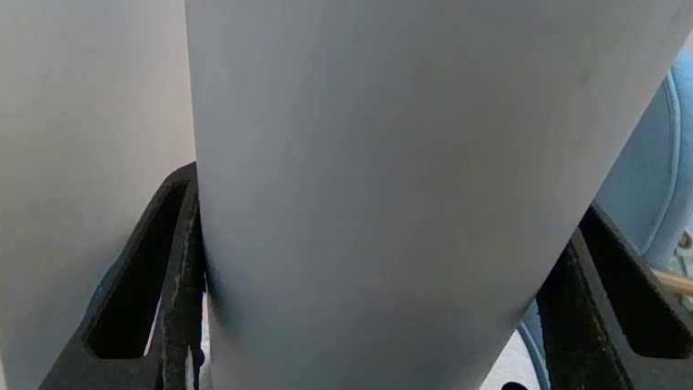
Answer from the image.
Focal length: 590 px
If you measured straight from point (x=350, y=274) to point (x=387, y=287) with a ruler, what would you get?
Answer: Roughly 0.2 inches
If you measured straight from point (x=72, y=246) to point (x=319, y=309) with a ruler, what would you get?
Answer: Roughly 3.2 inches
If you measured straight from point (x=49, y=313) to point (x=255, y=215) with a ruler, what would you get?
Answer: Roughly 3.6 inches
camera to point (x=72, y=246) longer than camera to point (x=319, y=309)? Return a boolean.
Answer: True
